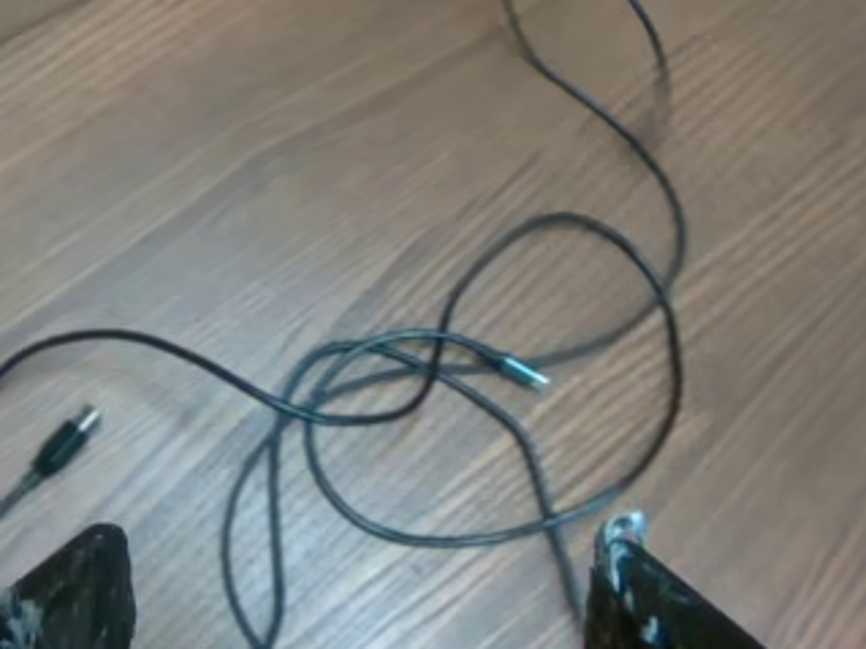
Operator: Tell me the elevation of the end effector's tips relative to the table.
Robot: about 0.374 m
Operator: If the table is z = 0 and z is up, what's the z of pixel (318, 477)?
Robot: about 0.000 m
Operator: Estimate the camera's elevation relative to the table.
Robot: about 0.474 m
